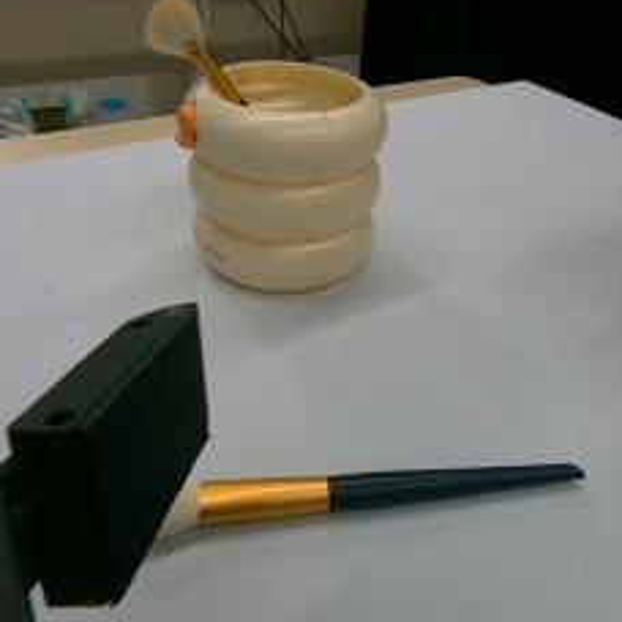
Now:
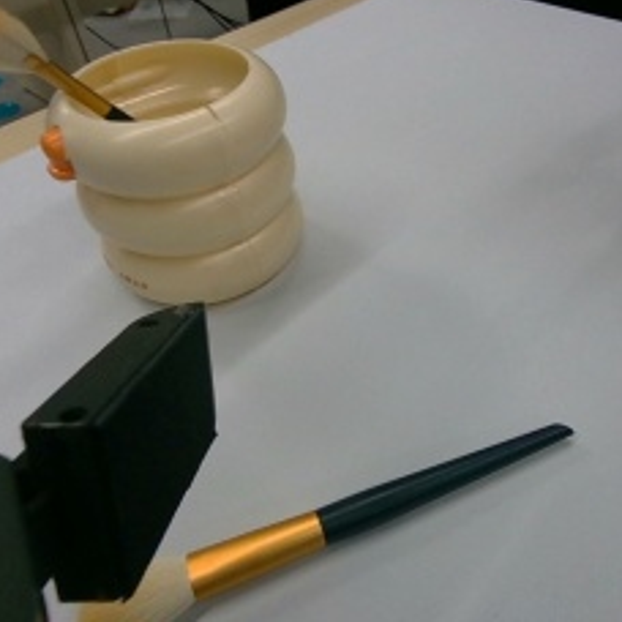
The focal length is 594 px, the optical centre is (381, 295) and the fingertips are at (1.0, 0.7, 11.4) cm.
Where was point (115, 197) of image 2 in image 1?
[222, 172]
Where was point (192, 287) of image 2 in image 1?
[262, 271]
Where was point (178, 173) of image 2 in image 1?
[283, 160]
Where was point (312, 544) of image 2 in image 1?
[316, 504]
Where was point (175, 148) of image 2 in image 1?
[287, 139]
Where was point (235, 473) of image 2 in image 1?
[257, 432]
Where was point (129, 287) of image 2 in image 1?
[206, 259]
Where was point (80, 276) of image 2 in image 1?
[165, 245]
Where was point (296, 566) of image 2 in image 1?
[296, 523]
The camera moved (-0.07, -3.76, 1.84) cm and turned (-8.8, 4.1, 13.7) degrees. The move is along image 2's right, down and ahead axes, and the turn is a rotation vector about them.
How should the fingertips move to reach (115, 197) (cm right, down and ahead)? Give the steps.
Same point in image 1: (222, 172)
Lens distortion: small
With the camera's turn undone = (222, 172) rotated by (8.8, -4.1, -13.7) degrees = (130, 120)
Disparity in y = 120 - 197 = -77 px
Pixels from centre = 120 - 295 = -175 px
Depth = (focal length * move down - pixels from centre * move ahead) / disparity = (594 * (-3.76) - (-175) * 1.84) / (-77) = (-2233.44 - (-322)) / (-77) = -1911.44 / (-77) = 24.8 cm
Right of the camera = (x - centre x) * depth / focal length = (115 - 381) * 24.8 / 594 = -11.1 cm
Down from the camera = (y - centre y) * depth / focal length = (197 - 295) * 24.8 / 594 = -4.1 cm
From the fingertips = (right, down, depth) - fingertips = (-11.1, -4.1, 24.8) - (1.0, 0.7, 11.4) = (-12.1, -4.8, 13.4) cm
Between the fingers? no
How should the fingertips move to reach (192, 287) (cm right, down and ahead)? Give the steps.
Same point in image 1: (262, 271)
Lens distortion: small
With the camera's turn undone = (262, 271) rotated by (8.8, -4.1, -13.7) degrees = (202, 213)
Disparity in y = 213 - 287 = -74 px
Pixels from centre = 213 - 295 = -82 px
Depth = (focal length * move down - pixels from centre * move ahead) / disparity = (594 * (-3.76) - (-82) * 1.84) / (-74) = (-2233.44 - (-150.88)) / (-74) = -2082.56 / (-74) = 28.1 cm
Right of the camera = (x - centre x) * depth / focal length = (192 - 381) * 28.1 / 594 = -8.9 cm
Down from the camera = (y - centre y) * depth / focal length = (287 - 295) * 28.1 / 594 = -0.4 cm
From the fingertips = (right, down, depth) - fingertips = (-8.9, -0.4, 28.1) - (1.0, 0.7, 11.4) = (-9.9, -1.1, 16.7) cm
Between the fingers? no
